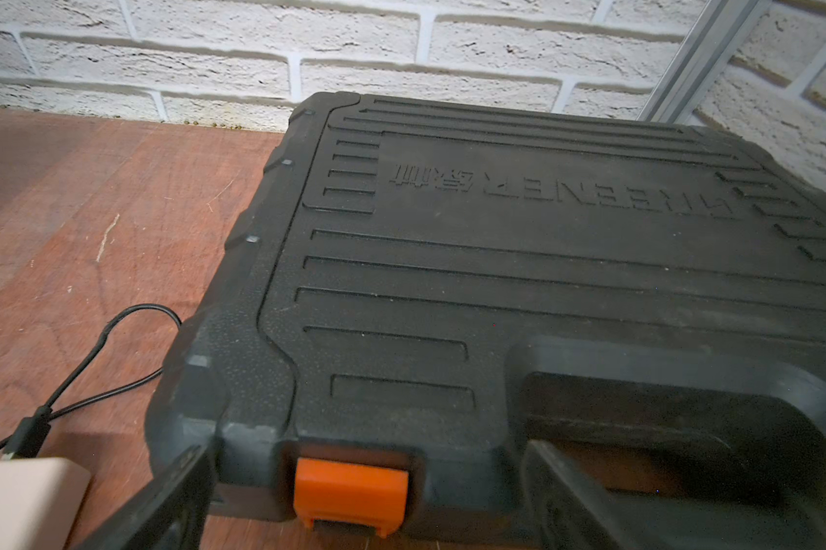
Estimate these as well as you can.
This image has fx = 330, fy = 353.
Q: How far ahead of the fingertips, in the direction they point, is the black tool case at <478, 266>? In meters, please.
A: 0.071 meters from the fingertips.
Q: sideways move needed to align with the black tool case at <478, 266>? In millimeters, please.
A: Around 47 millimeters to the right.
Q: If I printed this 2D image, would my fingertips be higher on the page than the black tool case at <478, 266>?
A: No.
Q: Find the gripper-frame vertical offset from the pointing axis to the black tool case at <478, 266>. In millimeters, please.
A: Go 27 millimeters up.
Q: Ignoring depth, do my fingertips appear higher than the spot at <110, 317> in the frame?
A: No.
